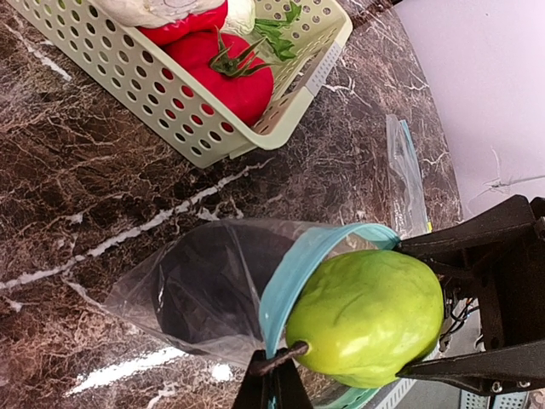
Of the two, pixel (365, 189) and the pale perforated basket located at (169, 94), the farther is pixel (365, 189).
Of pixel (403, 313) and pixel (433, 147), the one farther from the camera is pixel (433, 147).
Weighing pixel (470, 374) against pixel (151, 330) for camera distance, the nearer is pixel (470, 374).
Between pixel (87, 395) and pixel (464, 356), the one lying at greater depth is pixel (87, 395).
The distance from pixel (365, 189) to the pale perforated basket located at (169, 94) is 265 mm.
